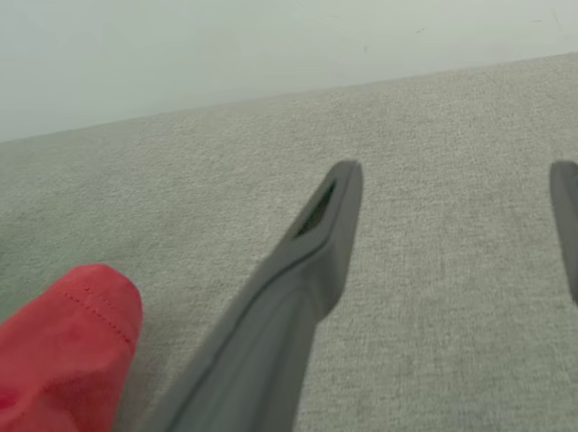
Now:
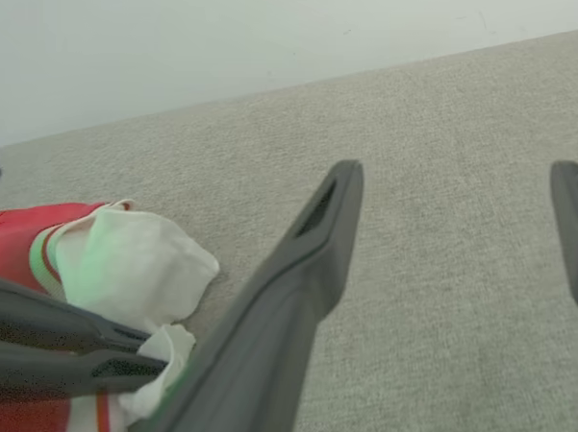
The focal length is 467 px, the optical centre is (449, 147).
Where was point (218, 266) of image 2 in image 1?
hidden
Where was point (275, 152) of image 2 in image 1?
[364, 149]
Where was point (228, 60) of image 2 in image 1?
[303, 54]
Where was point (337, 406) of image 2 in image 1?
[450, 423]
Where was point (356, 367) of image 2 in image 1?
[467, 382]
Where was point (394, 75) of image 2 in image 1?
[477, 77]
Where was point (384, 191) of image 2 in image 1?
[481, 197]
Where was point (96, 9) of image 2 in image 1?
out of view
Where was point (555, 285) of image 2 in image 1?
out of view
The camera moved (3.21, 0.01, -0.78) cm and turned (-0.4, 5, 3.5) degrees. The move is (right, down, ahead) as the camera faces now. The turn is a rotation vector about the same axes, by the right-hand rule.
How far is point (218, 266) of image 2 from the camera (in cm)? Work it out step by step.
Same point in image 1: hidden, so can't triangulate
Estimated depth ≈ 21.8 cm
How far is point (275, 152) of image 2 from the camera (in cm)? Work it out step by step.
Same point in image 1: (364, 149)
Lens distortion: small
Without the rotation = (364, 149) rotated by (0.4, -5, -3.5) degrees = (321, 152)
Disparity in x = 321 - 275 = 46 px
Pixels from centre = 321 - 449 = -128 px
Depth = (focal length × move right - pixels from centre × move ahead) / disparity = (467 × 3.21 - (-128) × (-0.78)) / 46 = (1499.07 - 99.84) / 46 = 1399.23 / 46 = 30.4 cm
